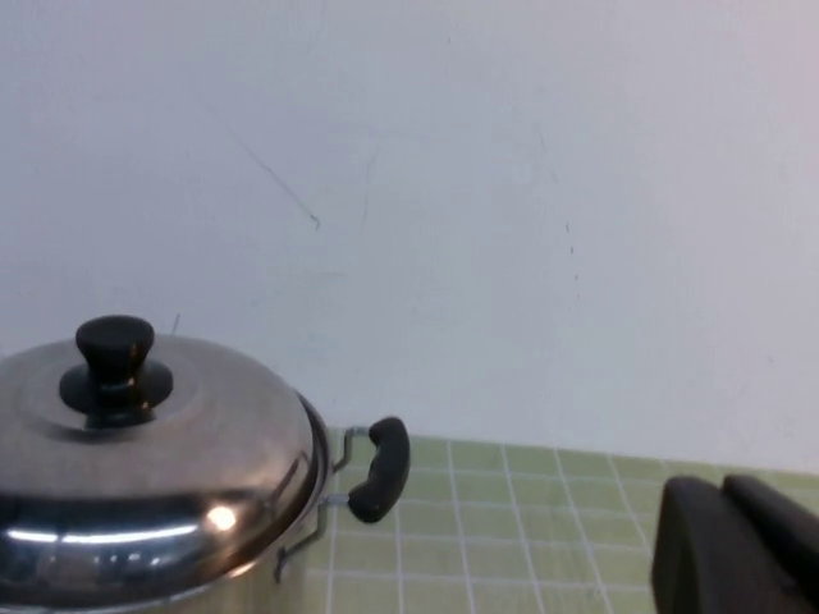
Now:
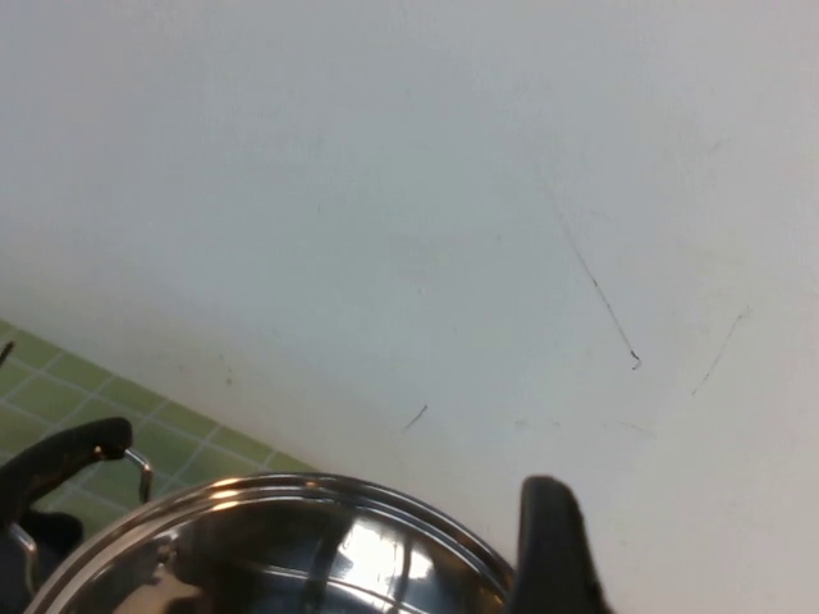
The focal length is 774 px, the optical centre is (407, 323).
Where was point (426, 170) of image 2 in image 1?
[110, 96]
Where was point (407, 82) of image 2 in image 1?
[73, 30]
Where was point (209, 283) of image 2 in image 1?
out of view
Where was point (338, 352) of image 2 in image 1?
[89, 273]
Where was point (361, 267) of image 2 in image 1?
[84, 193]
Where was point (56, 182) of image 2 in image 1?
out of view
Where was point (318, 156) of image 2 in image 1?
[18, 108]
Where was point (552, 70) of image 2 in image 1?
out of view
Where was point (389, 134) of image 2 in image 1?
[72, 75]
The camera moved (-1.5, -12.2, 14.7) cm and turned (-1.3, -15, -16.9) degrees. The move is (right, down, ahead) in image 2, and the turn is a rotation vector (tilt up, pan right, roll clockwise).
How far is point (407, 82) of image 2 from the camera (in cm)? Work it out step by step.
Match in image 1: (73, 30)
Lens distortion: small
Without the rotation = (73, 30) rotated by (1.3, 15, 16.9) degrees = (383, -24)
Shift in y = -24 - 82 = -106 px
Pixels from centre = -24 - 323 = -347 px
Depth = (focal length * move down - pixels from centre * move ahead) / shift = (774 * (-12.2) - (-347) * 14.7) / (-106) = (-9442.8 - (-5100.9)) / (-106) = -4341.9 / (-106) = 41.0 cm
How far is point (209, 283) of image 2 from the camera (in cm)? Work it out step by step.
Match in image 1: out of view, so can't triangulate
Depth ~ 53.0 cm
